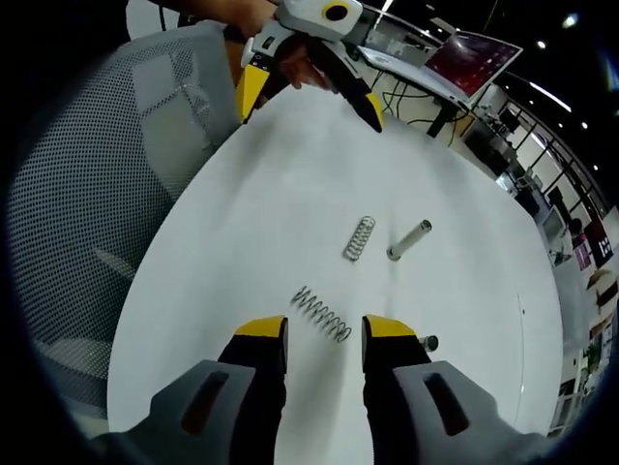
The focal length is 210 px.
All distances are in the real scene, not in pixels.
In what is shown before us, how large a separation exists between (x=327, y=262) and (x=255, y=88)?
15.8cm

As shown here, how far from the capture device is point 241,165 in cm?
22.2

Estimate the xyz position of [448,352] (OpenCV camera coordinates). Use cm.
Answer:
(14.0, 13.0, 15.7)

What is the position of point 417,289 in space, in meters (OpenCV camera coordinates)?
(0.105, 0.062, 0.192)

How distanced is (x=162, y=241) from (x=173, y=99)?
15.7 cm

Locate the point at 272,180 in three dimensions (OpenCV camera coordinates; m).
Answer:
(-0.050, -0.055, 0.220)

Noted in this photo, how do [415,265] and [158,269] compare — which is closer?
[158,269]

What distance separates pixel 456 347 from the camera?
16.2 cm

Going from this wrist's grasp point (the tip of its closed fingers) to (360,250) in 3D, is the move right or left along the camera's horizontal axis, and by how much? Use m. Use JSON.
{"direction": "right", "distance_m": 0.037}

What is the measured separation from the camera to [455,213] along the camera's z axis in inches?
11.79

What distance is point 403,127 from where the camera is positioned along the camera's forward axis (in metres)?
0.458

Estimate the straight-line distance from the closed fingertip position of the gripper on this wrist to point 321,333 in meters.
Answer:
0.028

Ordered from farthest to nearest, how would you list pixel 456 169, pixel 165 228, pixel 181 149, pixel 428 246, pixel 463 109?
pixel 456 169
pixel 463 109
pixel 428 246
pixel 181 149
pixel 165 228

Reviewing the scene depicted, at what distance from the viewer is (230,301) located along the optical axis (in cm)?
14.0

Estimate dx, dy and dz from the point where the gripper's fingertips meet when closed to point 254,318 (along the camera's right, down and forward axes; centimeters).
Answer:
(-5.0, 0.4, 1.4)

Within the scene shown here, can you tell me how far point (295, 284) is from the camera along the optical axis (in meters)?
0.163

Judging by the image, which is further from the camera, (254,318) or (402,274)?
(402,274)

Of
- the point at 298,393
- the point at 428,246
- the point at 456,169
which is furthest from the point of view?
the point at 456,169

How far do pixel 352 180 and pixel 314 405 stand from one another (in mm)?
247

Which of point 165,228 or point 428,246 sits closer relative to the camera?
point 165,228

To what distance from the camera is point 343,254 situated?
19.2 cm

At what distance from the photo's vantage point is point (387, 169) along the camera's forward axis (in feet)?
0.992

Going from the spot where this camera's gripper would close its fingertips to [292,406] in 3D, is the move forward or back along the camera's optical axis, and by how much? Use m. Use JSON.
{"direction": "back", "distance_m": 0.019}

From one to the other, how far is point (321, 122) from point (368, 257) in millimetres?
258

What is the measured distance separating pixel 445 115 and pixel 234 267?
0.707 meters

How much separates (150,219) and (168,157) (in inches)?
2.73

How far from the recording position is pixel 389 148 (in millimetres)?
349
